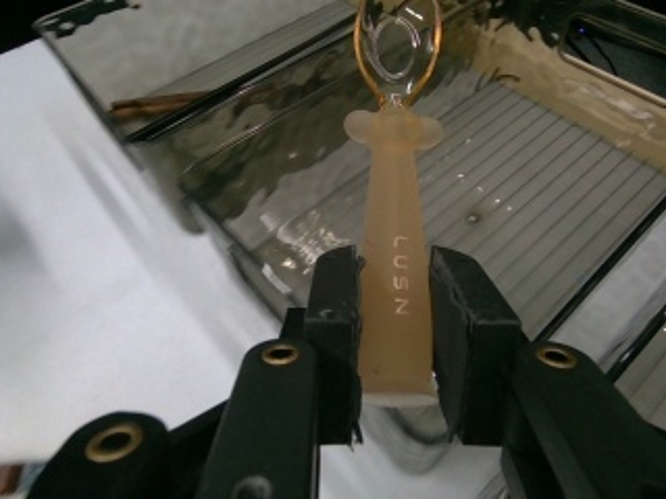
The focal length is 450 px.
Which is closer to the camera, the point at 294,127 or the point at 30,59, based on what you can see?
the point at 294,127

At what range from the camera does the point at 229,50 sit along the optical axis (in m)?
0.379

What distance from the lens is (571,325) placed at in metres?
0.226

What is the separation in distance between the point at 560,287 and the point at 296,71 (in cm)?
18.2

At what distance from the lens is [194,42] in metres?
0.357

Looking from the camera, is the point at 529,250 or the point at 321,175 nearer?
the point at 529,250

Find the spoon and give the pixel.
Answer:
[392,258]

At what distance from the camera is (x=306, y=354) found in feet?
0.230

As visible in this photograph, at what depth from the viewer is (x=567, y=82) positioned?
0.304 m

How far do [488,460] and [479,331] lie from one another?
153 millimetres

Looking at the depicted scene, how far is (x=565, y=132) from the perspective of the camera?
0.984ft

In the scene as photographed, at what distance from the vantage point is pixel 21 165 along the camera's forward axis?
1.073 feet

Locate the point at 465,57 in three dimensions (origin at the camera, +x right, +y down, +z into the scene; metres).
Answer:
(0.096, -0.139, 0.324)

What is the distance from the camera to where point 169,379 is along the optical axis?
0.229 m

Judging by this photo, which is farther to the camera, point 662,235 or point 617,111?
point 617,111

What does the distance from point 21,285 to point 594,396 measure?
303 millimetres

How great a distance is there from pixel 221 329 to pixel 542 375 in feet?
0.654

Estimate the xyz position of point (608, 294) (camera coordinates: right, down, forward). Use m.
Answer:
(0.146, 0.024, 0.233)
